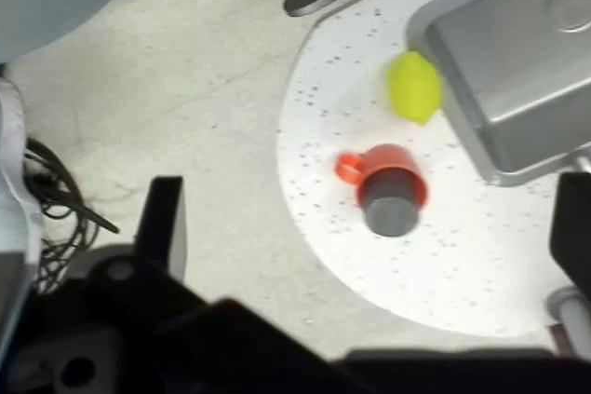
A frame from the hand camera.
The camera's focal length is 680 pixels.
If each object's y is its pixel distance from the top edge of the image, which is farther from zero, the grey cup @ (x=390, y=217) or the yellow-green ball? The grey cup.
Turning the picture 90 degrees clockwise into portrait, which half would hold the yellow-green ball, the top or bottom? Bottom.
